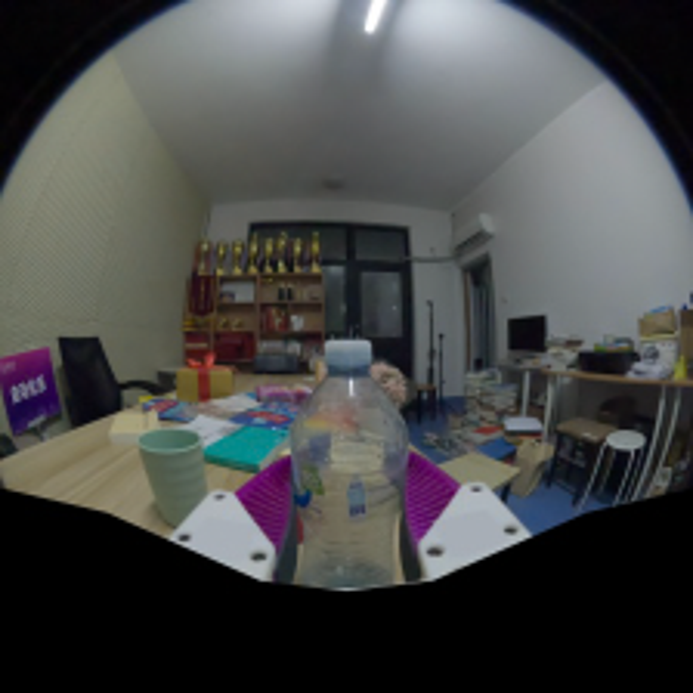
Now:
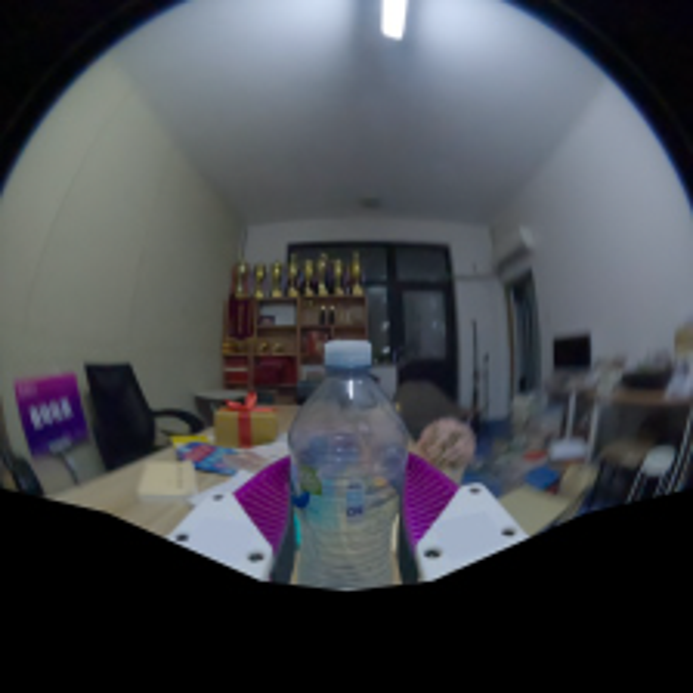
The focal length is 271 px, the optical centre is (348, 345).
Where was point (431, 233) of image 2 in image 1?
[392, 216]
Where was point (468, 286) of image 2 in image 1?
[426, 268]
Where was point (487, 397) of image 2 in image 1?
[441, 375]
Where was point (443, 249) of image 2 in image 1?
[403, 231]
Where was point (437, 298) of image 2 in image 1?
[395, 279]
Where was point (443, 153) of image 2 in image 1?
[409, 139]
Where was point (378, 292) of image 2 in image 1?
[336, 271]
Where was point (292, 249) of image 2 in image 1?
[254, 228]
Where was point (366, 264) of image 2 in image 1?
[325, 243]
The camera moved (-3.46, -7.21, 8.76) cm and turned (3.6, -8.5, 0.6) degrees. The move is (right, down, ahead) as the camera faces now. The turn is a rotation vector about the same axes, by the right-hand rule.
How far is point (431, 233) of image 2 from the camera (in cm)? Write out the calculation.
Same point in image 1: (392, 216)
Lens distortion: too large to triangulate
Depth by eye ≈ 352.5 cm
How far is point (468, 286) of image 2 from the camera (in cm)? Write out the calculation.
Same point in image 1: (426, 268)
Lens distortion: too large to triangulate
Depth by eye ≈ 349.0 cm
